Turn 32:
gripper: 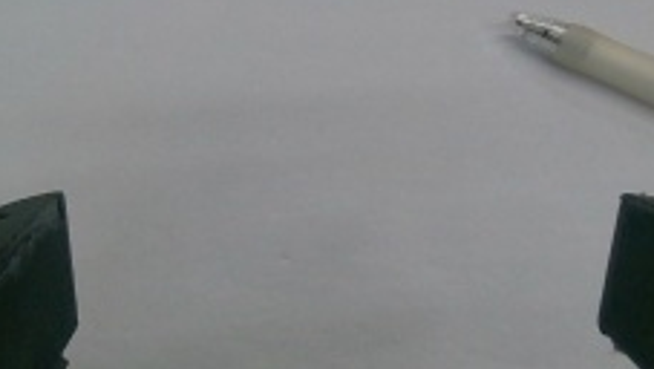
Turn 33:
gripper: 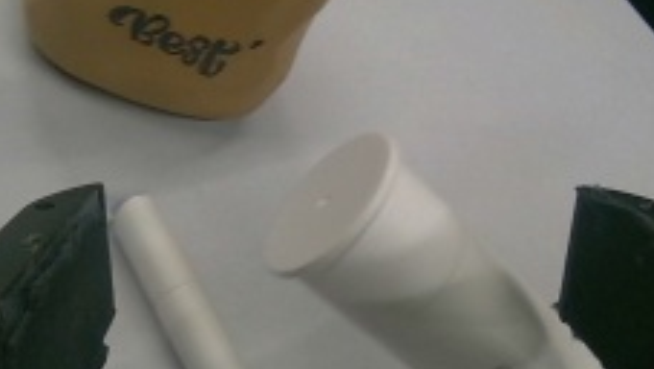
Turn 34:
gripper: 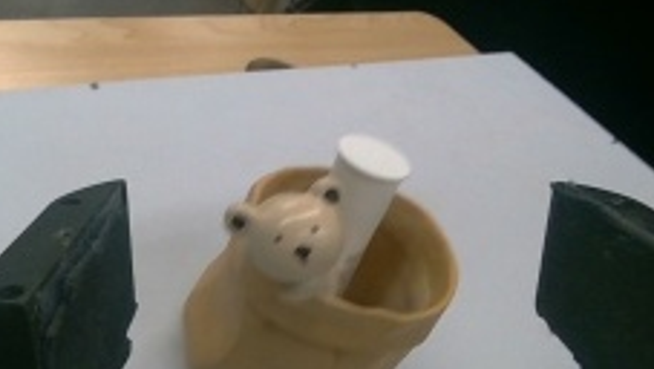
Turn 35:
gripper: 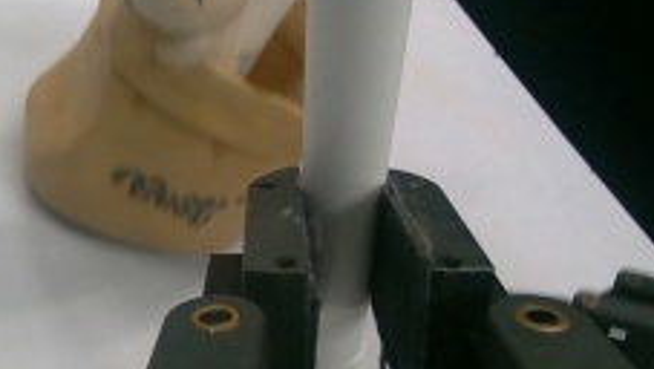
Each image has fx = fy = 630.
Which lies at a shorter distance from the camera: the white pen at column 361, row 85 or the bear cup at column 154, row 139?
the white pen

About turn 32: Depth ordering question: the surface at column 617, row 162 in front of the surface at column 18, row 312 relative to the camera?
no

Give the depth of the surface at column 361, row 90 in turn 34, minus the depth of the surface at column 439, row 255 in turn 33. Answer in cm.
35.7 cm

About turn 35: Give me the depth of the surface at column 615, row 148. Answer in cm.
around 86.5 cm

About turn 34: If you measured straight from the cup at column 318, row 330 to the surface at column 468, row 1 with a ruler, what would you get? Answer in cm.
around 108.3 cm

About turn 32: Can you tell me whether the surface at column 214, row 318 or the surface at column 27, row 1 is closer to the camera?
the surface at column 214, row 318

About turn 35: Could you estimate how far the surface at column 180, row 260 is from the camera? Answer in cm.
around 21.0 cm

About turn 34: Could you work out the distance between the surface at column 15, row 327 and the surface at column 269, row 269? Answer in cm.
around 11.8 cm

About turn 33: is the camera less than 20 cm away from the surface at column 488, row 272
yes

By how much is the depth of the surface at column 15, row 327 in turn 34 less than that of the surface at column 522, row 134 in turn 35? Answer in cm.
40.1 cm

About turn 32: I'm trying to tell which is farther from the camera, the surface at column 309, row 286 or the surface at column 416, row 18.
the surface at column 416, row 18

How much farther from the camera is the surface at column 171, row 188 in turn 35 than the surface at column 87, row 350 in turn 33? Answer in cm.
8.7 cm

